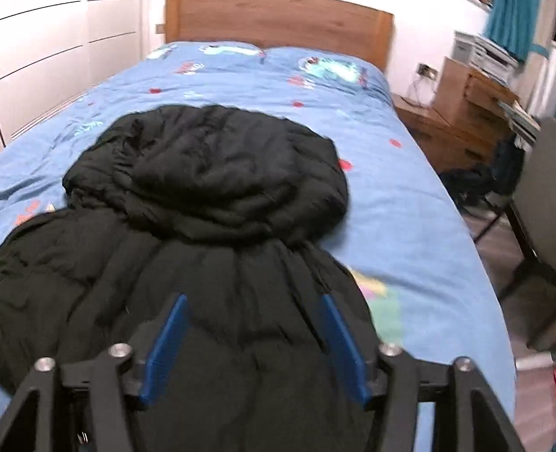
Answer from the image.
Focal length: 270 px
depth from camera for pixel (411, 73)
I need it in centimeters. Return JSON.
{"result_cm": 150.7}
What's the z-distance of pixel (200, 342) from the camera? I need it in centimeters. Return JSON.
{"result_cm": 22.3}
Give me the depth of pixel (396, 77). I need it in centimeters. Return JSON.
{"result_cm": 154.7}
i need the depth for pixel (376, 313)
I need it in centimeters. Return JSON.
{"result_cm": 33.2}
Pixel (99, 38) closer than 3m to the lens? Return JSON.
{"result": true}
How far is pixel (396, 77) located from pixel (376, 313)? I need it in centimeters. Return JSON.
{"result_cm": 179.3}
